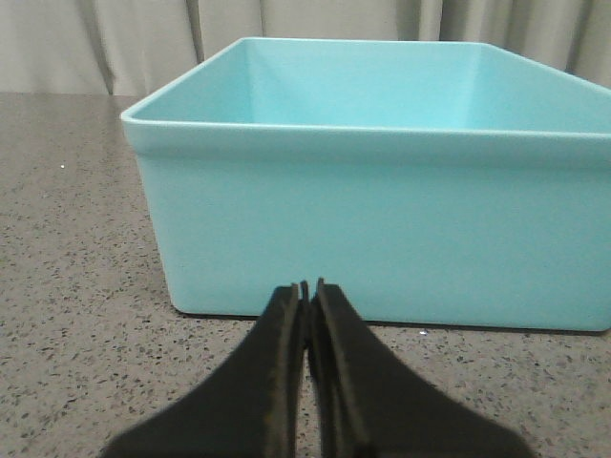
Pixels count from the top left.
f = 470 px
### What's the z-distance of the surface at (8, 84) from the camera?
Along the camera's viewing axis, the surface at (8, 84) is 67.5 centimetres out.

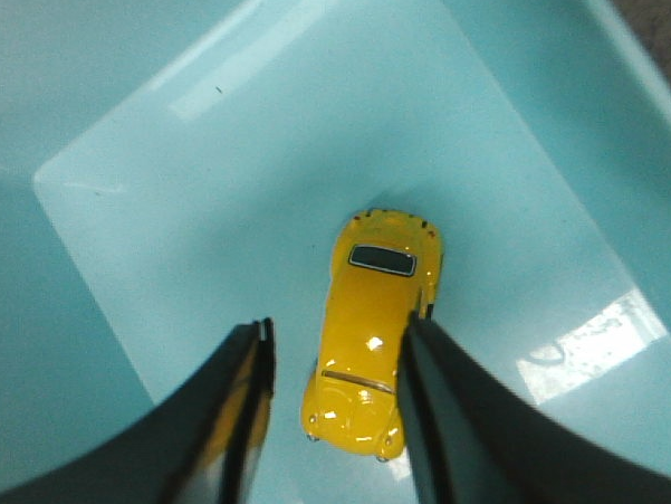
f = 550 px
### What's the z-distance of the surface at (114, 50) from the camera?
Along the camera's viewing axis, the surface at (114, 50) is 23.3 centimetres out.

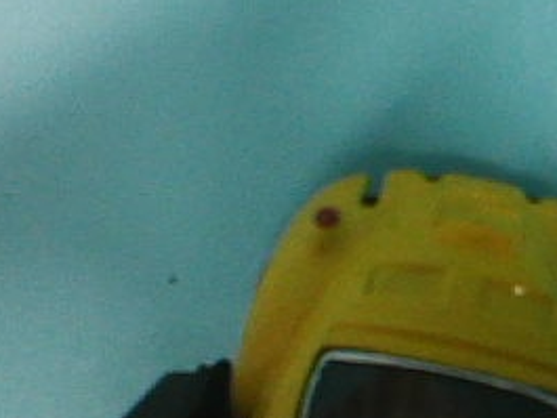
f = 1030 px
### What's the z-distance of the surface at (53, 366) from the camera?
Along the camera's viewing axis, the surface at (53, 366) is 14.7 centimetres out.

